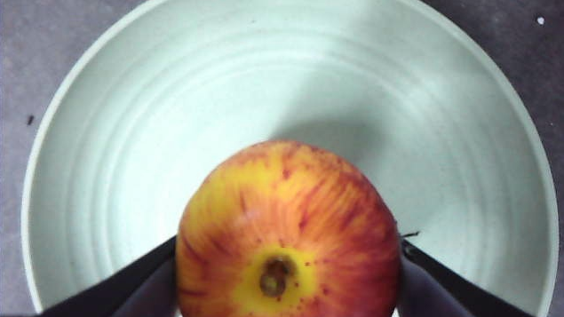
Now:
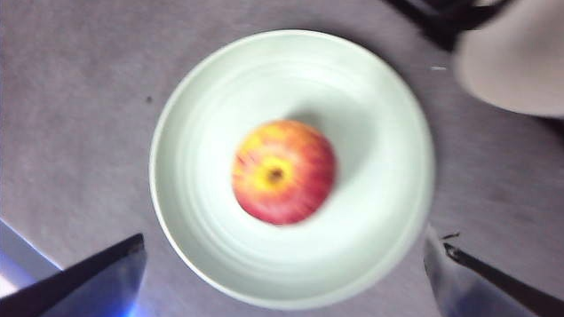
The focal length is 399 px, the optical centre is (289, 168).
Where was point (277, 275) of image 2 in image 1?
out of view
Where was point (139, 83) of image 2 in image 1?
[13, 92]
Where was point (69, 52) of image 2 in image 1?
out of view
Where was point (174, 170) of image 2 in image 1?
[77, 246]
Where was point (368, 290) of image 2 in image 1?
out of view
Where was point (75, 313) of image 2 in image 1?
on the gripper
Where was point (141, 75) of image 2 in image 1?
[16, 78]
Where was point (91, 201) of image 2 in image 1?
out of view
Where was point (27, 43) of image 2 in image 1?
out of view
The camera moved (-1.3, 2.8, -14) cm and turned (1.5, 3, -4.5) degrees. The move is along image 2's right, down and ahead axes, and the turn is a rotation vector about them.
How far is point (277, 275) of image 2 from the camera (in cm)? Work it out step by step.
Same point in image 1: out of view, so can't triangulate
Depth ~ 30.9 cm
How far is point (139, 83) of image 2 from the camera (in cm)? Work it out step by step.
Same point in image 1: (13, 92)
Lens distortion: small
With the camera's turn undone = (13, 92) rotated by (-1.5, -3, 4.5) degrees = (-11, 77)
Disparity in x = -11 - 139 = -150 px
Pixels from centre = -11 - 289 = -300 px
Depth = (focal length * move right - pixels from centre * move ahead) / disparity = (399 * (-1.3) - (-300) * (-14)) / (-150) = (-518.7 - 4200) / (-150) = -4718.7 / (-150) = 31.5 cm
